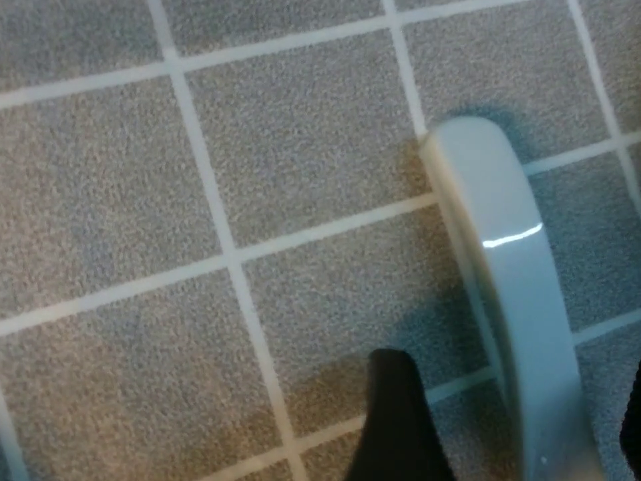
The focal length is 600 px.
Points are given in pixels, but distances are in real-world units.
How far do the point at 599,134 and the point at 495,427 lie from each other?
0.224ft

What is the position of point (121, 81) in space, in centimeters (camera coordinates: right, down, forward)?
(-3.6, -2.9, 10.8)

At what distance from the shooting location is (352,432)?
0.379 feet

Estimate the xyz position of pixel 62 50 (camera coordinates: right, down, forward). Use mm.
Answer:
(-46, -34, 106)

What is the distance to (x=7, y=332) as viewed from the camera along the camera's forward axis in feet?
0.326

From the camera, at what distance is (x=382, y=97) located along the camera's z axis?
0.405 feet

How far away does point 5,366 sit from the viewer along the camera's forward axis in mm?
99

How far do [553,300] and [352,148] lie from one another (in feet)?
0.158

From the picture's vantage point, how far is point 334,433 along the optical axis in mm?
115

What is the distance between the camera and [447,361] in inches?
4.83

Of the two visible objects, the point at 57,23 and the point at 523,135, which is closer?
the point at 57,23

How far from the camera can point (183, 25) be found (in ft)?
0.369

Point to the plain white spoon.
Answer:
(518,280)

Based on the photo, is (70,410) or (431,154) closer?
(70,410)

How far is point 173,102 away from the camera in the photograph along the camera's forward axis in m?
0.111

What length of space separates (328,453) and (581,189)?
7.9cm

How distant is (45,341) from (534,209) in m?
0.093
